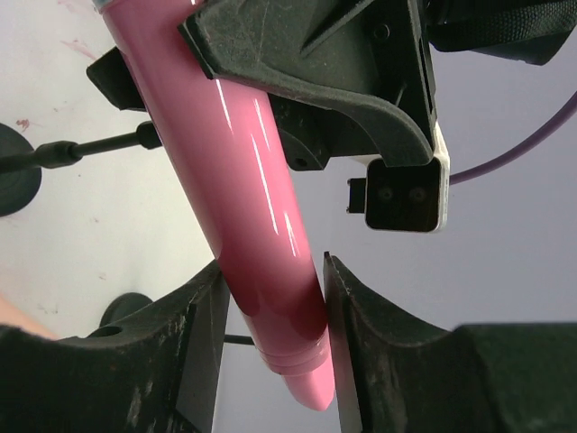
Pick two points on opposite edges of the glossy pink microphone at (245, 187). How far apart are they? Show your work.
Physical size ≈ 3.0 cm
Edge pixels: (195, 211), (287, 168)
Size in pixels = √((287 − 195)² + (211 − 168)²) = 102 px
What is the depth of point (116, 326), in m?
0.08
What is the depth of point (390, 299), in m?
0.69
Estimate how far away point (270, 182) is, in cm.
10.1
